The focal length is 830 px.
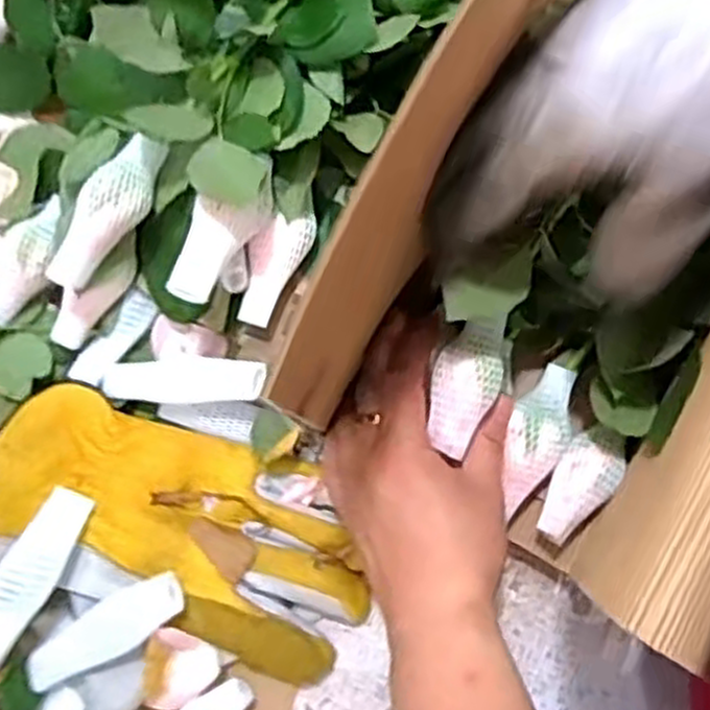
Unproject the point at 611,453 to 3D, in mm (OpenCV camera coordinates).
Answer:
(125, 48, 395)

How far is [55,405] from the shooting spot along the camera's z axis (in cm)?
45.7

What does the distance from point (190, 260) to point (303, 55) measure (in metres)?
0.13

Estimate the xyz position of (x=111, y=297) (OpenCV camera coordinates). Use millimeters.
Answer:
(-134, -33, 470)

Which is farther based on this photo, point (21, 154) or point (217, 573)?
point (21, 154)

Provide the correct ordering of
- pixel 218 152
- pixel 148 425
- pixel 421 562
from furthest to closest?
pixel 148 425
pixel 218 152
pixel 421 562

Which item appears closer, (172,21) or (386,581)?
(386,581)

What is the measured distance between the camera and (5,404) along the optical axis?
0.47 metres

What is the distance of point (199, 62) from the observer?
0.43 m

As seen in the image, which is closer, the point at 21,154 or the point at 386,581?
the point at 386,581

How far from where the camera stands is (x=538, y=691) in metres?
0.43

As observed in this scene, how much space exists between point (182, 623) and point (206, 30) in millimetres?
301

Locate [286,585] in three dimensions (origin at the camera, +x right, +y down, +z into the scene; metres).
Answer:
(-0.035, 0.120, 0.442)

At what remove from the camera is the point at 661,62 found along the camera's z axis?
0.27 meters

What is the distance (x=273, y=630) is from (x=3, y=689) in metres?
0.13

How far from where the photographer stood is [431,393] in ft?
1.26

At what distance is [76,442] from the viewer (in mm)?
453

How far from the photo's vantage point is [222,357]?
0.45m

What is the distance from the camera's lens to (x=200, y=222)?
15.92 inches

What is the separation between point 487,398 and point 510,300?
0.05 metres

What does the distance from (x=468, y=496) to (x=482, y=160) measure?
0.490 feet

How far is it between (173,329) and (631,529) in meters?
0.28

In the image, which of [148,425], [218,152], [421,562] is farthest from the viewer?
[148,425]
